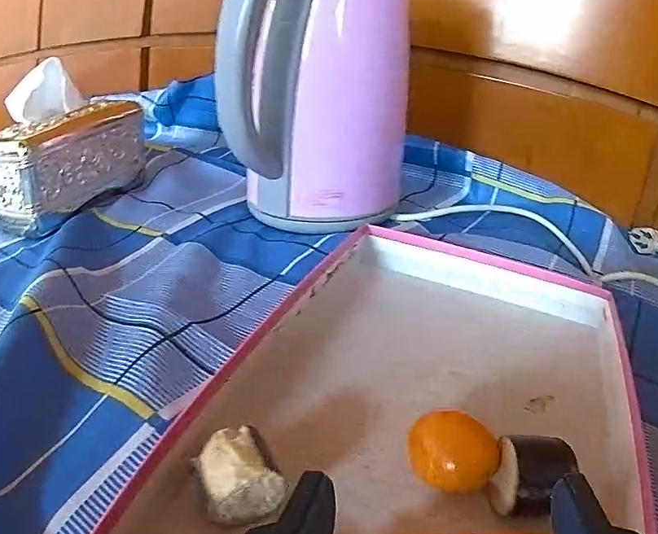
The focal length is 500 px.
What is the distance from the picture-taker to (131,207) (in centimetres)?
48.6

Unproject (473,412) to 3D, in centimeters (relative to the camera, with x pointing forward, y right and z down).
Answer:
(24.0, 7.3, 7.4)

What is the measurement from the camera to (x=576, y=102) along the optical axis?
483mm

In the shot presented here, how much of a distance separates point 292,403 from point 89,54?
2.838ft

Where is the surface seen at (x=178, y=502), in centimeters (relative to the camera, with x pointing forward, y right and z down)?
(17.5, -6.3, 8.8)

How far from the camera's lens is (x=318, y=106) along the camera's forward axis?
0.38 m

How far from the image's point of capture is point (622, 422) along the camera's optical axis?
0.691 ft

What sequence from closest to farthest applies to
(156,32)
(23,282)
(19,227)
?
(23,282)
(19,227)
(156,32)

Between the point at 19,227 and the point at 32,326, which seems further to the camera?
the point at 19,227

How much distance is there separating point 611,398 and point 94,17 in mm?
967

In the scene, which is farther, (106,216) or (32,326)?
(106,216)

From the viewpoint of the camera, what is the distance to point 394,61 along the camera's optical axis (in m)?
0.39

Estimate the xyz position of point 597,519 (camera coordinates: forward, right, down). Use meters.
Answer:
(0.078, 0.051, 0.049)

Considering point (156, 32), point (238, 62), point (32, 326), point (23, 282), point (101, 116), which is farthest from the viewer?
point (156, 32)

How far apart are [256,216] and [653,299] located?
352 millimetres

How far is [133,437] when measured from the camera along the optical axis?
0.680ft

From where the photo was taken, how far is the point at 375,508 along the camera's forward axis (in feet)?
0.61

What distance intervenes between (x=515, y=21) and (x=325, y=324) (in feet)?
1.36

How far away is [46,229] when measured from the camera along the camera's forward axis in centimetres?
43.9

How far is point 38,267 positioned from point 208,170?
258 mm

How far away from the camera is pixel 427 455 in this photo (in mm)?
185

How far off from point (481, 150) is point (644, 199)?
0.647ft

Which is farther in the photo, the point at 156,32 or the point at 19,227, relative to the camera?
the point at 156,32
